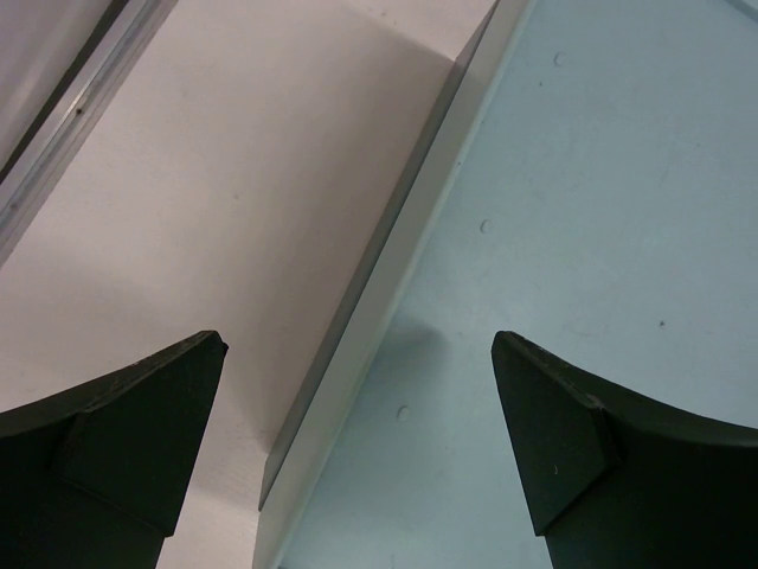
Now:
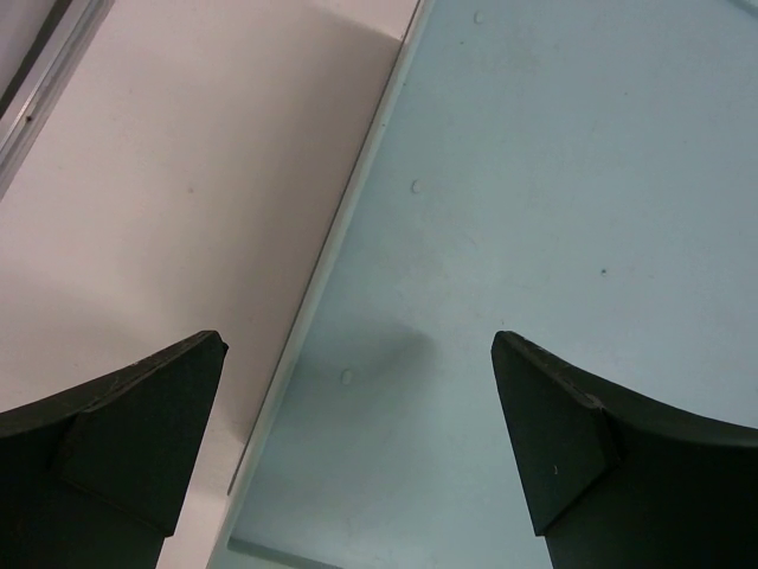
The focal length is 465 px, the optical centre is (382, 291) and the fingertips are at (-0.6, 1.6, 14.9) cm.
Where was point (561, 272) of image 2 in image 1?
[620, 322]
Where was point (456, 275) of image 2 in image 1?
[517, 318]
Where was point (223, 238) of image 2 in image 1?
[261, 245]
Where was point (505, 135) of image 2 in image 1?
[576, 181]
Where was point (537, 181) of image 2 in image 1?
[604, 230]
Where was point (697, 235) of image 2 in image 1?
out of view
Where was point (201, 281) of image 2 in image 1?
[235, 286]
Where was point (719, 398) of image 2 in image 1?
out of view
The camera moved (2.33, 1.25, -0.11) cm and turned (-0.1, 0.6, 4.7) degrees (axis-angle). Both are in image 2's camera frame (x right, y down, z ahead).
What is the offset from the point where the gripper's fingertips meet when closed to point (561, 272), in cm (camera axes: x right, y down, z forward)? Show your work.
Match in image 1: (620, 322)
Lens distortion: small
With the camera's turn undone = (620, 322) rotated by (0.1, -0.6, -4.7) degrees = (616, 302)
Shift in x = 616 - 561 = 55 px
Pixels from centre = 616 - 382 = 234 px
Depth = (focal length * move right - pixels from centre * move ahead) / shift = (465 * 2.33 - 234 * (-0.11)) / 55 = (1083.45 - (-25.74)) / 55 = 1109.19 / 55 = 20.2 cm
Right of the camera = (x - centre x) * depth / focal length = (561 - 382) * 20.2 / 465 = 7.8 cm
Down from the camera = (y - centre y) * depth / focal length = (272 - 291) * 20.2 / 465 = -0.8 cm
From the fingertips = (right, down, depth) - fingertips = (7.8, -0.8, 20.2) - (-0.6, 1.6, 14.9) = (8.4, -2.4, 5.3) cm
Is that point where the fingertips would close? no
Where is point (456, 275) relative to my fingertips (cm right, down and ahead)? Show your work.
Match in image 1: (517, 318)
Lens distortion: small
With the camera's turn undone = (517, 318) rotated by (0.1, -0.6, -4.7) degrees = (513, 306)
Shift in x = 513 - 456 = 57 px
Pixels from centre = 513 - 382 = 131 px
Depth = (focal length * move right - pixels from centre * move ahead) / shift = (465 * 2.33 - 131 * (-0.11)) / 57 = (1083.45 - (-14.41)) / 57 = 1097.86 / 57 = 19.3 cm
Right of the camera = (x - centre x) * depth / focal length = (456 - 382) * 19.3 / 465 = 3.1 cm
Down from the camera = (y - centre y) * depth / focal length = (275 - 291) * 19.3 / 465 = -0.7 cm
From the fingertips = (right, down, depth) - fingertips = (3.1, -0.7, 19.3) - (-0.6, 1.6, 14.9) = (3.7, -2.3, 4.4) cm
Is that point where the fingertips would close? no
